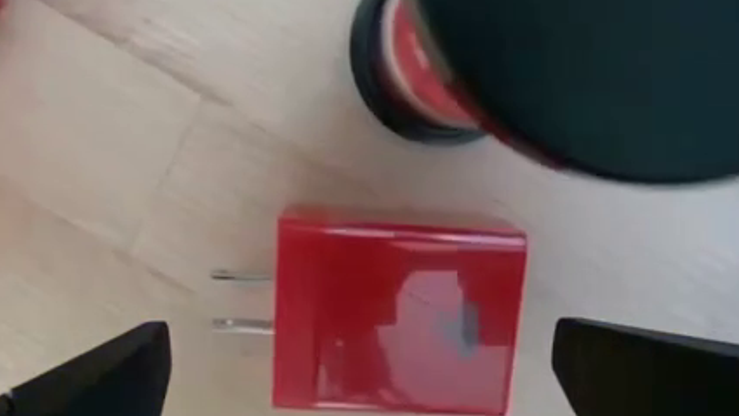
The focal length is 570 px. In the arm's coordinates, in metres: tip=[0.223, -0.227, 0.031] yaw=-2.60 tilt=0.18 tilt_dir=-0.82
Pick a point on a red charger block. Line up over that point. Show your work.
Red charger block: at (400, 312)
Where the gripper would land: (364, 318)
Error right in the picture ≈ 0.008 m
Error up in the picture ≈ 0.002 m
Picture right, in the arm's axes = (cos(yaw), sin(yaw)) = (cos(-2.60), sin(-2.60)) = (-0.857, -0.516)
Picture up, in the arm's axes = (-sin(yaw), cos(yaw)) = (0.516, -0.857)
Move = error right * picture right + error up * picture up = 0.008 * (-0.857, -0.516) + 0.002 * (0.516, -0.857) = (-0.006, -0.006) m
Target = tip + move = (0.223, -0.227) + (-0.006, -0.006) = (0.217, -0.233) m
Length of the move = sqrt((-0.006)^2 + (-0.006)^2) = 0.008 m
Lined up before moving (within 0.02 m)? 0.008 < 0.02, so yes
